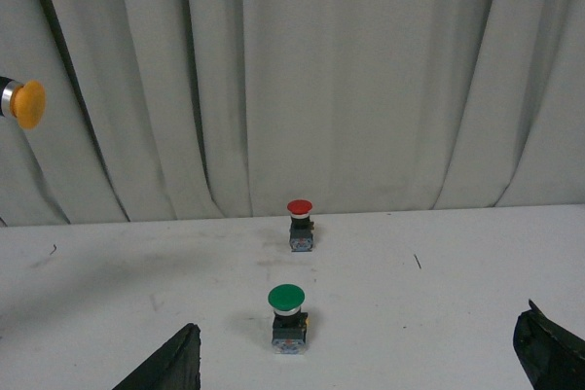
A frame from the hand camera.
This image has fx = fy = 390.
Would you disagree or agree that, from the camera's view, the round yellow cap located at (29, 99) is not on the gripper's left? disagree
From this camera angle, which side of the green button located at (286, 297) should you avoid searching to find the round yellow cap located at (29, 99): left or right? right
